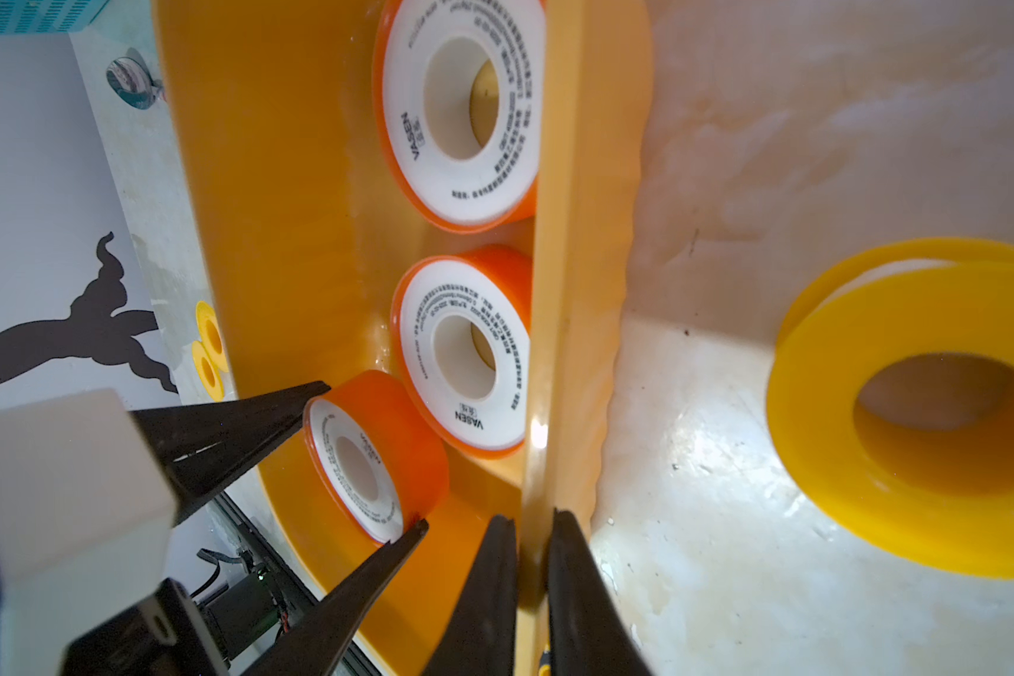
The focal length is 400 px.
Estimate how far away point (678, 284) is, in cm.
11.9
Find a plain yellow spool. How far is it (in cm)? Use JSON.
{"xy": [987, 497], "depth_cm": 7.3}
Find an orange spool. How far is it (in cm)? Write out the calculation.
Location: (377, 453)
Opposite edges: (332, 390), (420, 518)
Size in the image = sqrt((420 - 332)^2 + (518 - 390)^2) = 155 px
Physical size ≈ 6.0 cm
Depth = focal length * physical size / size in the image = 400 * 6.0 / 155 = 15.5 cm
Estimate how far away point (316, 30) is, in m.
0.158
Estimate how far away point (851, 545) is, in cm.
11.0
